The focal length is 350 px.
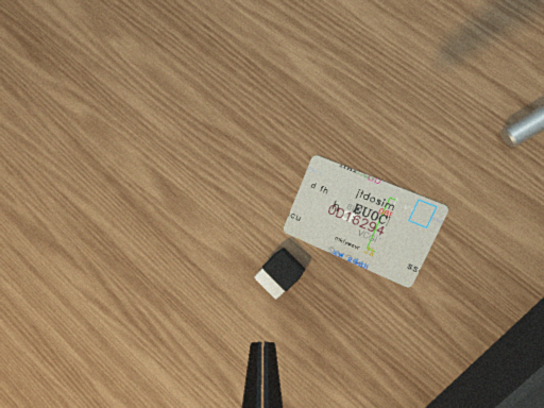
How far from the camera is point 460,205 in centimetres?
20.0

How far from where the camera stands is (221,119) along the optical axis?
233 millimetres

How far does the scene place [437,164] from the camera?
0.660 ft

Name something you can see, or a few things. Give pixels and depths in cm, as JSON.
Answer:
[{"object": "plug", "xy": [279, 273], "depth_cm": 22.1}, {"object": "card", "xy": [364, 220], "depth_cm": 21.3}]

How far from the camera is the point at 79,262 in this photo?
272mm

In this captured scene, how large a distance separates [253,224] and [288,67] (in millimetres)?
104

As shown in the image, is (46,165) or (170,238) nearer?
(170,238)

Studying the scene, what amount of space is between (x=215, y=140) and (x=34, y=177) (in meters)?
0.16

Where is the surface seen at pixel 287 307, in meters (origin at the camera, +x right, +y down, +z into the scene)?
(0.010, 0.069, 0.231)

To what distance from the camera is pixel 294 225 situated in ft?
0.74

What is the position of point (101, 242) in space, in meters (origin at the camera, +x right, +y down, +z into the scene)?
(-0.131, 0.030, 0.265)

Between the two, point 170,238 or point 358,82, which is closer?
point 358,82

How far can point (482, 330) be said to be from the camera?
20.2 centimetres

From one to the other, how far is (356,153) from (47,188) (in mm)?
239

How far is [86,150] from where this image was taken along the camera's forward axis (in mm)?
262

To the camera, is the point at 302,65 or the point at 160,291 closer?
the point at 302,65

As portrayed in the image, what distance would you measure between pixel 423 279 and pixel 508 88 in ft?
0.38

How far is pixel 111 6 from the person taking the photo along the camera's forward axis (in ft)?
0.81
